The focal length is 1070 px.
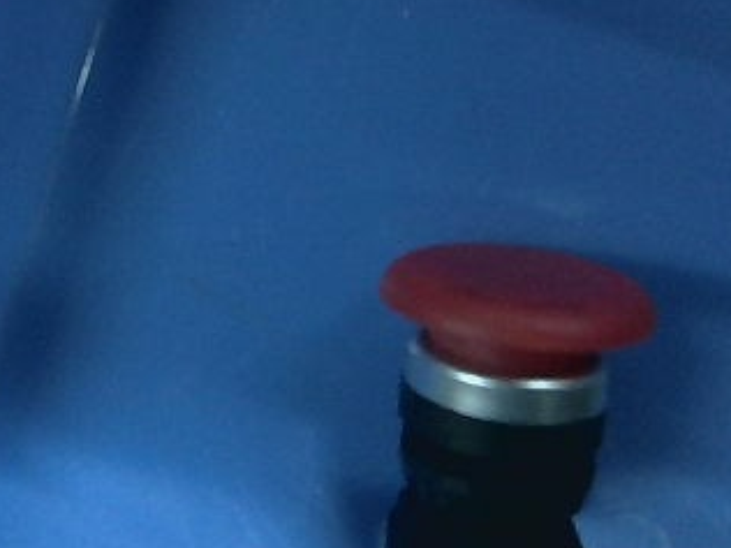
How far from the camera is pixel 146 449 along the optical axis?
0.186m

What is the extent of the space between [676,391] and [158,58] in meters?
0.101

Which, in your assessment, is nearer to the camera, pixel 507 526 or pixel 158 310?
pixel 507 526

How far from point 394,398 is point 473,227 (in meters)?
0.032

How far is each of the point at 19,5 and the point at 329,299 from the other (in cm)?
6.9

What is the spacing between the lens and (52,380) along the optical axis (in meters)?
0.183

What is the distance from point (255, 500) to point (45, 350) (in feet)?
0.147

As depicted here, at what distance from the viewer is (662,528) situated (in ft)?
0.623

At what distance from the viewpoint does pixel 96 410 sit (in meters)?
0.185

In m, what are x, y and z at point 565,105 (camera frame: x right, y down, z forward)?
(0.031, -0.027, 0.173)

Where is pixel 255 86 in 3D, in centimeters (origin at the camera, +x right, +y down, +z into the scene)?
(-1.8, -3.0, 17.2)

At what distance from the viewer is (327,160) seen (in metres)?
0.175

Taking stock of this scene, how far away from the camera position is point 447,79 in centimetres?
17.2

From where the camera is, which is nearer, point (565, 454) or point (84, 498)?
point (565, 454)

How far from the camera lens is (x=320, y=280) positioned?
18.0cm

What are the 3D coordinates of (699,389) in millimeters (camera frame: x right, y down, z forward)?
(54, 19, 184)

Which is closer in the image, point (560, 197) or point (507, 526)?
point (507, 526)

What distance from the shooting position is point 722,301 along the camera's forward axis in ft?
0.594

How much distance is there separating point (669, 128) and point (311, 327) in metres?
0.065

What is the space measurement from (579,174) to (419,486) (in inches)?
2.23

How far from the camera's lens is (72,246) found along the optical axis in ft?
0.584
